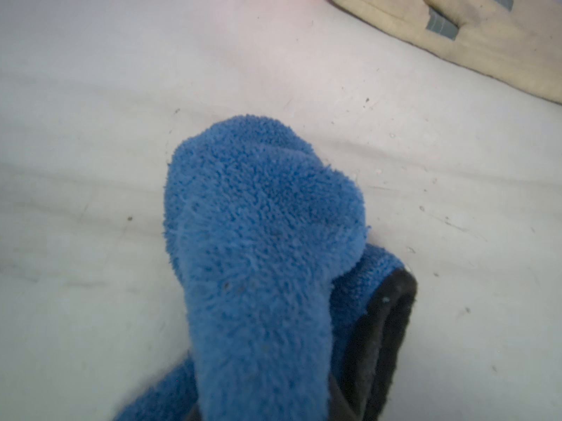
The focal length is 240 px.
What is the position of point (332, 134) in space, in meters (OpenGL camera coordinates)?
(0.032, 0.045, -0.150)

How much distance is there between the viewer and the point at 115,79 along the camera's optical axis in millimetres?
139

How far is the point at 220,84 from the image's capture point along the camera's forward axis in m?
0.15

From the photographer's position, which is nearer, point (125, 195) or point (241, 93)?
point (125, 195)

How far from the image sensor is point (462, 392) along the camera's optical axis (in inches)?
4.33

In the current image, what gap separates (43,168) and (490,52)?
30.7cm

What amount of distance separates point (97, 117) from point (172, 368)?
0.13 m

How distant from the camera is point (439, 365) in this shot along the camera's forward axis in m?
0.11

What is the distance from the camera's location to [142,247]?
0.11 meters

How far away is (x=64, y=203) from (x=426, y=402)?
0.19 m

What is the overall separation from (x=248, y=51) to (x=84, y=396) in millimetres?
196

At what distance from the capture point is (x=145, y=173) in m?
0.12

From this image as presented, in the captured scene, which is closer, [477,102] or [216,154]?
[216,154]

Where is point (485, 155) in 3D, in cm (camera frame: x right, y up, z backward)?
(13.4, 3.4, -16.3)

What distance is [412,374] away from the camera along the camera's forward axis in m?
0.11

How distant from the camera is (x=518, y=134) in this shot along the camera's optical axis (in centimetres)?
17.6

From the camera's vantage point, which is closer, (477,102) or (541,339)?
(541,339)

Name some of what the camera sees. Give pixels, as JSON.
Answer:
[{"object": "rag", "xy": [263, 237]}]
